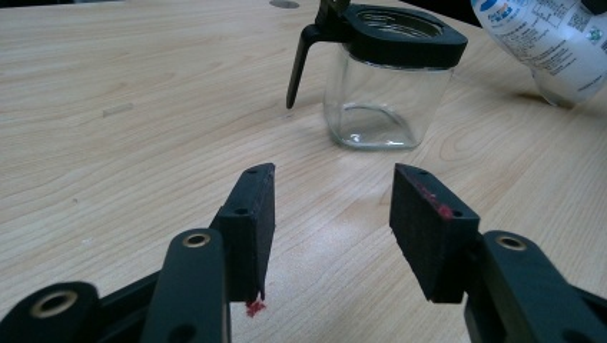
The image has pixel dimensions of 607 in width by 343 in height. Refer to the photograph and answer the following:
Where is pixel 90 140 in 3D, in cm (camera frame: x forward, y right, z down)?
(20.5, -14.1, -2.1)

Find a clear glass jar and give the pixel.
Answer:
[382,100]

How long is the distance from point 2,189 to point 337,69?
20.8cm

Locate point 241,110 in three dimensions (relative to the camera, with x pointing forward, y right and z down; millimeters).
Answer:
(253, -51, -50)

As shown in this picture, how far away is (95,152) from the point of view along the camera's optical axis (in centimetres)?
19.8

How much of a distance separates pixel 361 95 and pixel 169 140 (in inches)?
5.26

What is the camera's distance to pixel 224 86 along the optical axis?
0.915 ft

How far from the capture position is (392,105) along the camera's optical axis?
20.4 centimetres

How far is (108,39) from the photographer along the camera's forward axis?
327mm

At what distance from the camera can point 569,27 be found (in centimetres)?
27.5

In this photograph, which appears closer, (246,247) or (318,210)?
(246,247)

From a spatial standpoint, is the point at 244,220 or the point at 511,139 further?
the point at 511,139

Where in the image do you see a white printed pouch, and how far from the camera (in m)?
[543, 36], 0.279 m

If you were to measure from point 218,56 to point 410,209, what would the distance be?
296 mm

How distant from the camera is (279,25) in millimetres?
423

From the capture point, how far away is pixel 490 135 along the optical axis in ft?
0.879

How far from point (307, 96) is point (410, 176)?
204 mm

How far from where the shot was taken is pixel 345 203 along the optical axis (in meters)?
0.188

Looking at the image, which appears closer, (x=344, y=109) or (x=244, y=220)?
(x=244, y=220)
